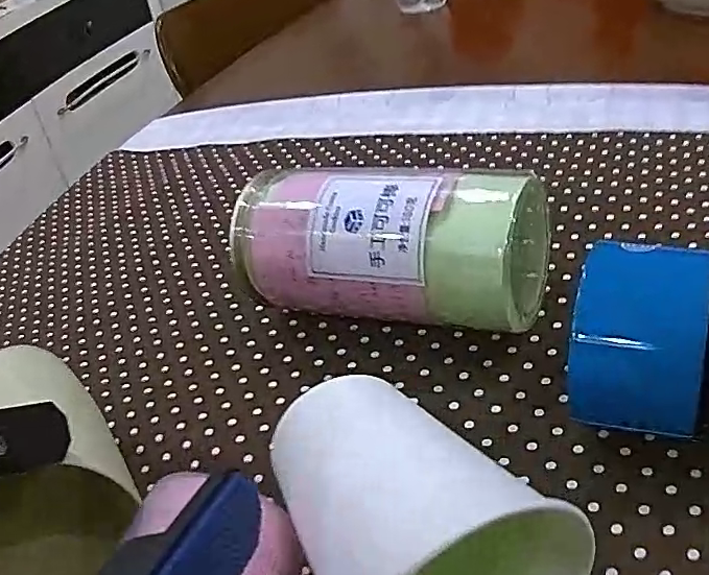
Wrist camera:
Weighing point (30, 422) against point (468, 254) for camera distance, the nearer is point (30, 422).
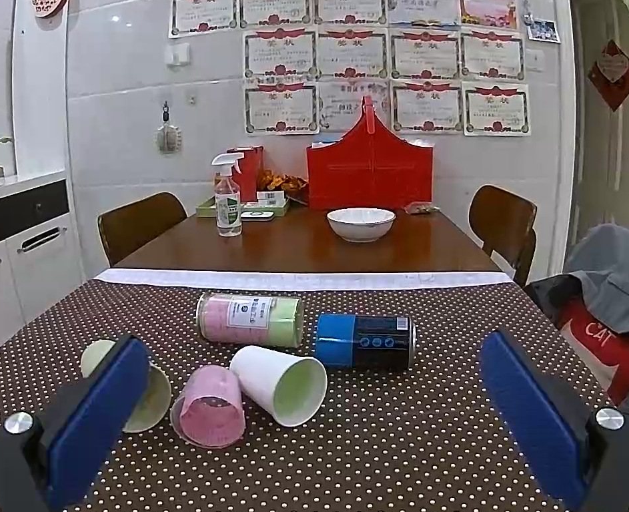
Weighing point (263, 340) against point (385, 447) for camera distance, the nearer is point (385, 447).
